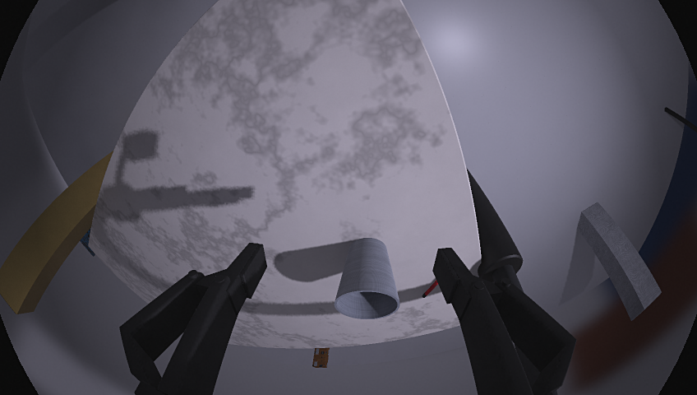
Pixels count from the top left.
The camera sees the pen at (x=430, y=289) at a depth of 386 mm.
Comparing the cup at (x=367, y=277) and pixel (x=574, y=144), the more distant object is pixel (x=574, y=144).
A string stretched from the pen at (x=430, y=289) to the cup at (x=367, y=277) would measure 202 mm.
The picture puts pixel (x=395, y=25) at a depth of 165 mm.
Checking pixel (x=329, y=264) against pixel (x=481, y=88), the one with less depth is pixel (x=329, y=264).
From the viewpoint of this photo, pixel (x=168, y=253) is 413 mm away.
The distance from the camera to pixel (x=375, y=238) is 321 mm.
